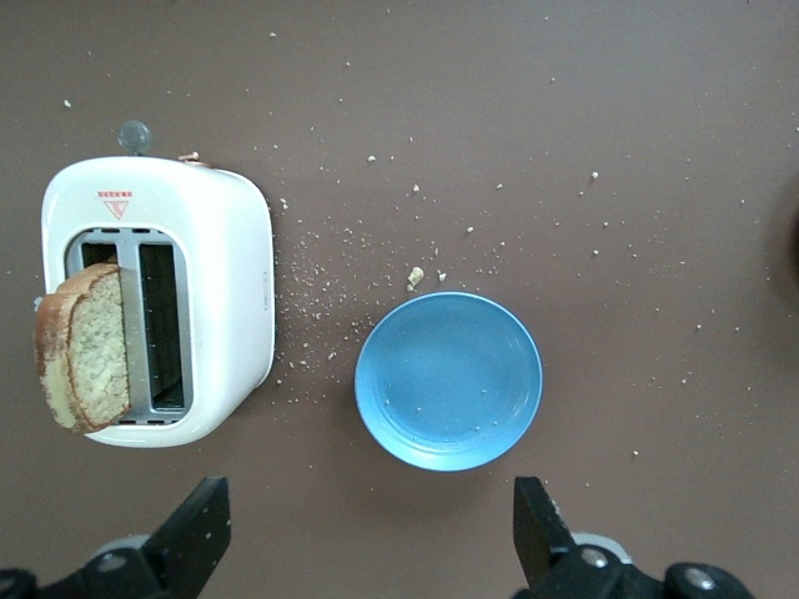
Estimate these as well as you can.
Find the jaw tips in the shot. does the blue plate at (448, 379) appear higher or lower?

Higher

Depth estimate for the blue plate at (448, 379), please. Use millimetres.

532 mm

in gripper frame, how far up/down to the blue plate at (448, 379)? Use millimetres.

52 mm down

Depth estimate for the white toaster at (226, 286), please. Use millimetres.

373 mm

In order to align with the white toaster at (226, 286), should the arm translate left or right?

Left

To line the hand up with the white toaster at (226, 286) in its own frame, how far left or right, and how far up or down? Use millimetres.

127 mm to the left / 58 mm up

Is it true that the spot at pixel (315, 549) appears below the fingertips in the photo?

Yes

